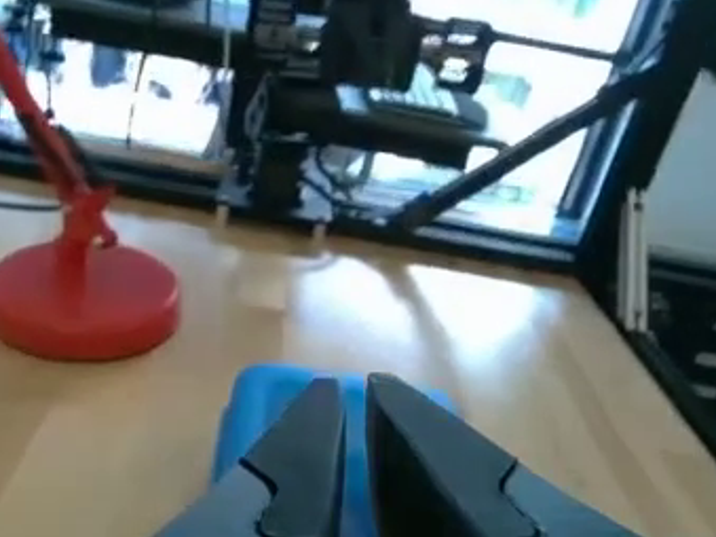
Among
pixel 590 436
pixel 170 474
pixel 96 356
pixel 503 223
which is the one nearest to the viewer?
pixel 170 474

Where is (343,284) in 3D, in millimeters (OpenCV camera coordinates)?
(-16, 15, 652)

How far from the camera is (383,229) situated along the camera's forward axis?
2.478 feet

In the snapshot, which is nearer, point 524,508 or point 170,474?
point 524,508

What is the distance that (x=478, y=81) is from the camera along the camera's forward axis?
541mm

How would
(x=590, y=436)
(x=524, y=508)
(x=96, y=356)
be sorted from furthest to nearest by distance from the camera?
1. (x=590, y=436)
2. (x=96, y=356)
3. (x=524, y=508)

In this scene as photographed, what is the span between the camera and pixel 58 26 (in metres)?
1.02

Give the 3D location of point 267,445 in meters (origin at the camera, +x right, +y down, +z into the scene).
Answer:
(-0.010, 0.020, 0.077)

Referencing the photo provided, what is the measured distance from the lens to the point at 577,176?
777 millimetres

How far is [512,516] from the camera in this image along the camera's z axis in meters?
0.06

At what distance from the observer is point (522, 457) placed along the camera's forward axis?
47.8 centimetres

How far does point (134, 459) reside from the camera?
378mm

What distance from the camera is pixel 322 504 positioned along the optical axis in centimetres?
6.4

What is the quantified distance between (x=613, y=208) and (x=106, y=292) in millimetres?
544

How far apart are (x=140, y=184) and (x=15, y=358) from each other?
0.33 metres

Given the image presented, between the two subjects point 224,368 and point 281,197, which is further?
point 281,197

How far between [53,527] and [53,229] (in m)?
0.36

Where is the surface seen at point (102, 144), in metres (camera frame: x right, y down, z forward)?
(-0.312, -0.151, 0.805)

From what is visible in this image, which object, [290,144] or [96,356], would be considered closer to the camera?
[96,356]

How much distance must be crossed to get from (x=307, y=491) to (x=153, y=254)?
0.58 meters

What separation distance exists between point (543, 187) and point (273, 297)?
13.95 inches

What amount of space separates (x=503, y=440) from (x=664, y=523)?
0.11 metres

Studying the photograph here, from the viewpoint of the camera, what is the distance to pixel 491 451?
7.9 cm
